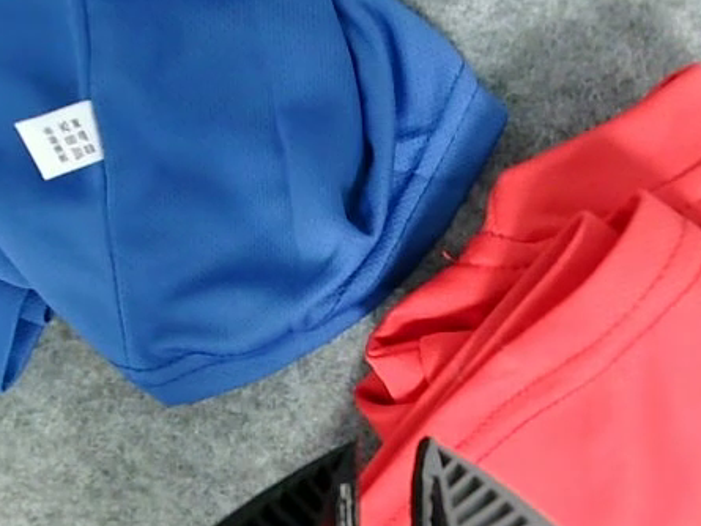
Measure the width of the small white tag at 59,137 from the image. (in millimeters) About 15 millimeters.
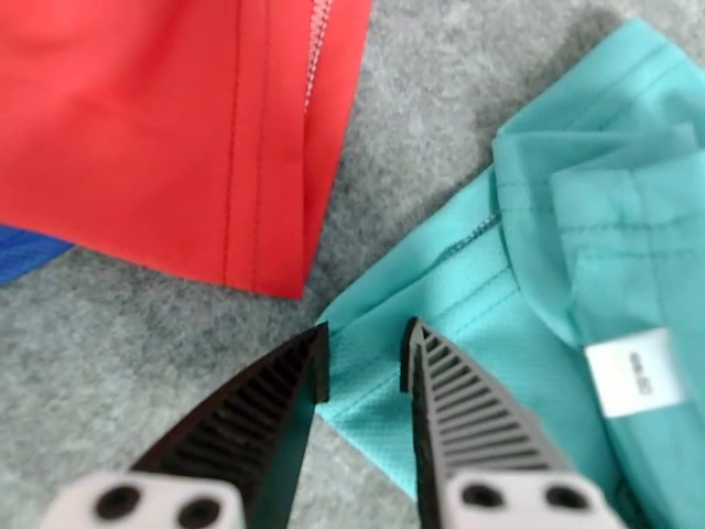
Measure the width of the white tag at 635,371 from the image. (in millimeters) About 21 millimeters.
